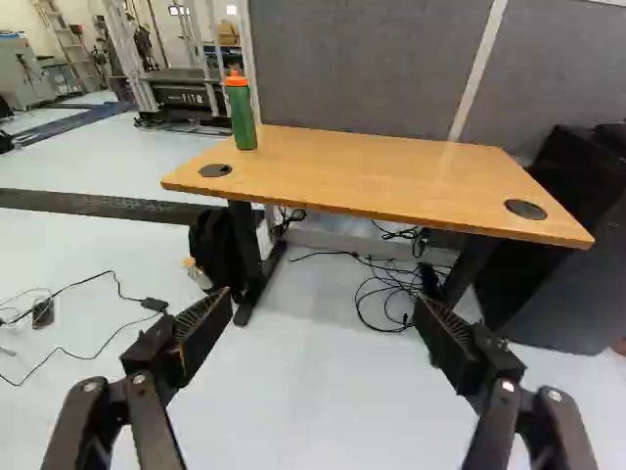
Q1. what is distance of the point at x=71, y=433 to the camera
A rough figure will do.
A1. 80 mm

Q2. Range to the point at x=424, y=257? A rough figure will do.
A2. 1363 mm

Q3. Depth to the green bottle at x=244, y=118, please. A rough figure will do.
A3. 757 mm

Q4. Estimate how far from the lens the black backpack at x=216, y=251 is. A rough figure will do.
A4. 1066 mm

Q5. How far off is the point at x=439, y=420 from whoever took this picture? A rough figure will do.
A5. 829 mm

